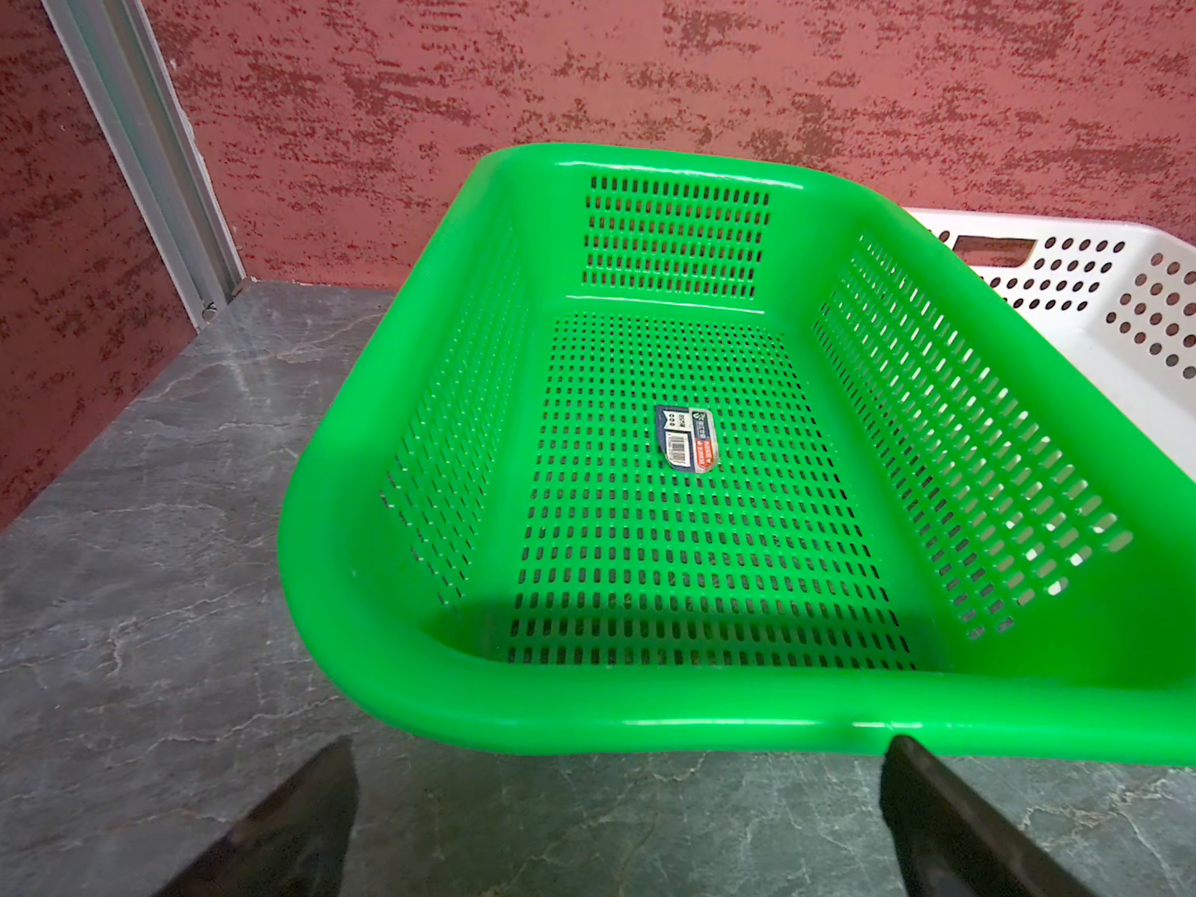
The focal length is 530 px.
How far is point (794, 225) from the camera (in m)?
0.379
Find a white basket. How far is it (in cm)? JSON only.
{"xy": [1165, 363], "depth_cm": 39.0}
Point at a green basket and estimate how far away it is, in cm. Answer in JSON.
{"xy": [945, 562], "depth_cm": 22.9}
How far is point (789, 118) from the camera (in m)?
0.361
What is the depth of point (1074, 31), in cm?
33.2
